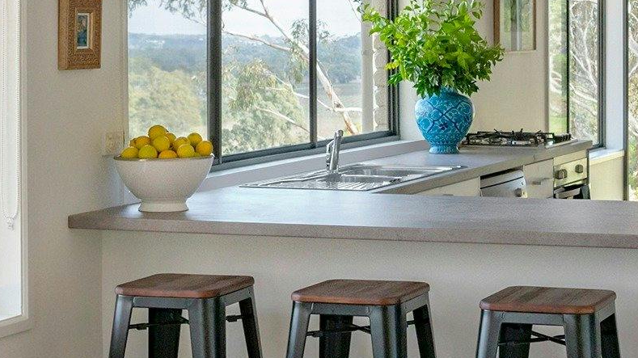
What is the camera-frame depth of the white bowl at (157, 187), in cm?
435.9
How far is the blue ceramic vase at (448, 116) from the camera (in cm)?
642.6
